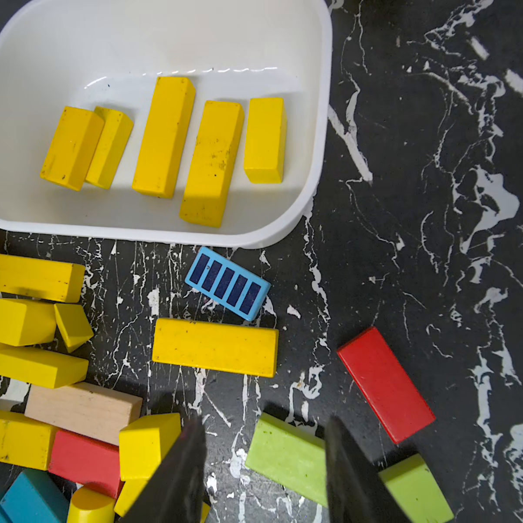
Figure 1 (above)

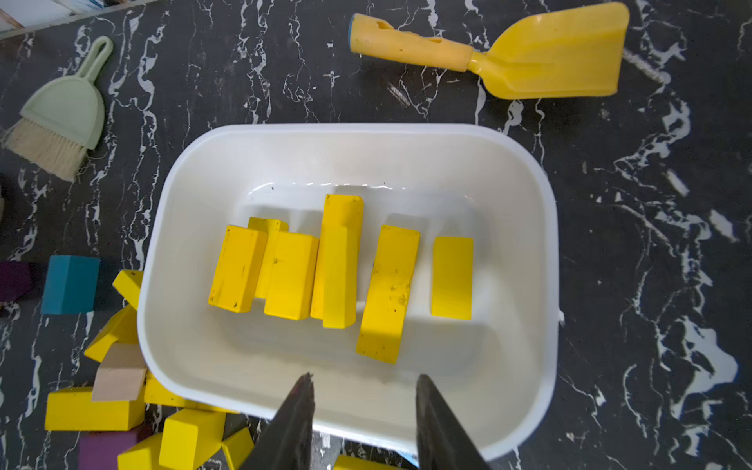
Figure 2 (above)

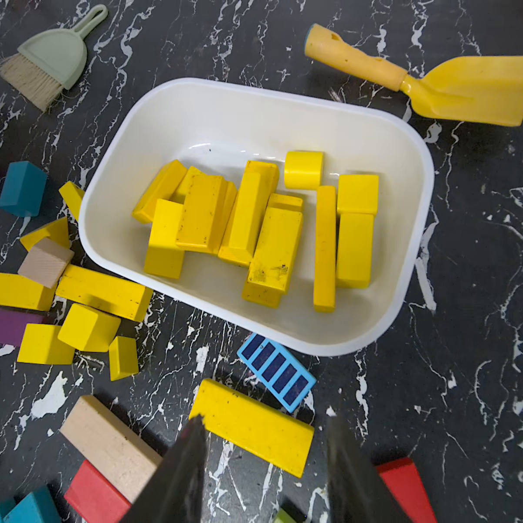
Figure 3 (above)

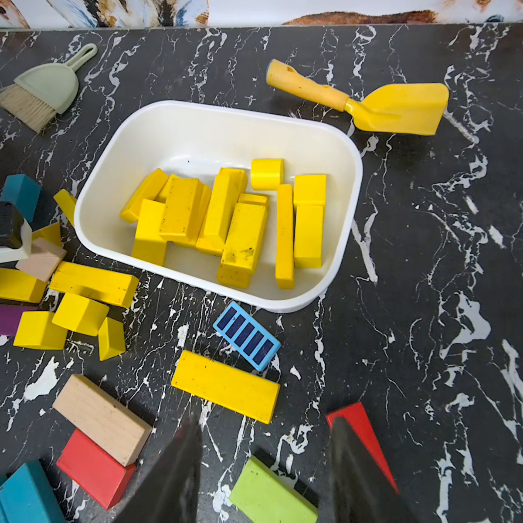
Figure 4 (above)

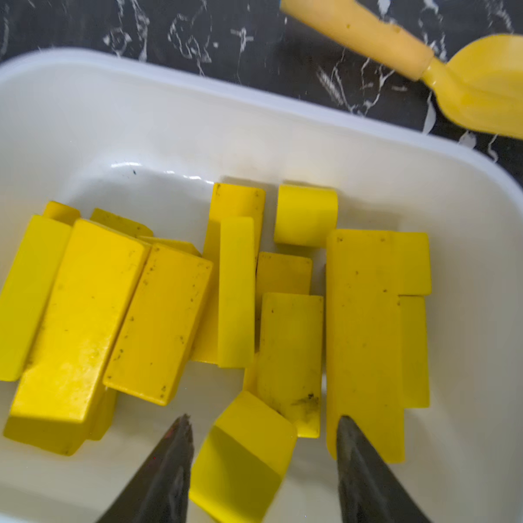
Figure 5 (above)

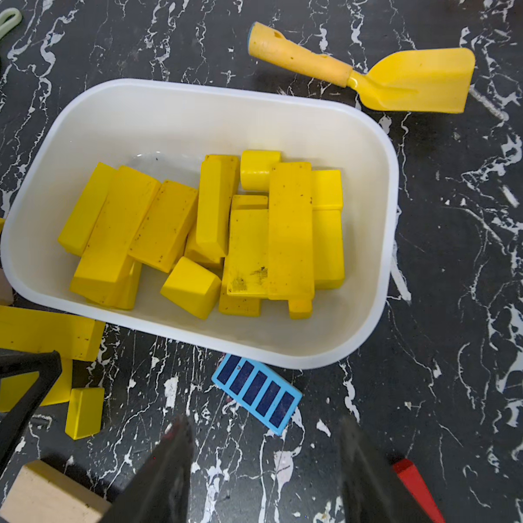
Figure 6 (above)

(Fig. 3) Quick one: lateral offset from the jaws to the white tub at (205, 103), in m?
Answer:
Left 0.056 m
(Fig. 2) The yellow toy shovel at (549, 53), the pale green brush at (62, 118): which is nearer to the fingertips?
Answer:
The yellow toy shovel
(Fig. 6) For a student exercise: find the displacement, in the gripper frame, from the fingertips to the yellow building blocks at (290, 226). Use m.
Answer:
Right 0.014 m; up 0.022 m; forward 0.124 m
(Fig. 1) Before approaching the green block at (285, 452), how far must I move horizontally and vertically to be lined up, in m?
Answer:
Right 0.012 m; down 0.097 m
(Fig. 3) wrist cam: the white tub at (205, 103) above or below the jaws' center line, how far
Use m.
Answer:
Up 0.091 m
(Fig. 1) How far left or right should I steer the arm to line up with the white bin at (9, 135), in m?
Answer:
Left 0.197 m
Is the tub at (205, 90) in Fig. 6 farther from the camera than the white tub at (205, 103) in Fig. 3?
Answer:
No
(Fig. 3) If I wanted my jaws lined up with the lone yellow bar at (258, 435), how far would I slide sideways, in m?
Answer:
Left 0.006 m
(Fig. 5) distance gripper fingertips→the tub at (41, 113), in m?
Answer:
Roughly 0.152 m
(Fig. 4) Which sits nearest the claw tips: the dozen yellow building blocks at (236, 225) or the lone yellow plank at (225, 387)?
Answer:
The lone yellow plank
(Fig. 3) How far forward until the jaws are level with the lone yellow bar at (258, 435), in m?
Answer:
Roughly 0.075 m
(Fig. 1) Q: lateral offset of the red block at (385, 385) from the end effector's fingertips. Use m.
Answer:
Right 0.074 m
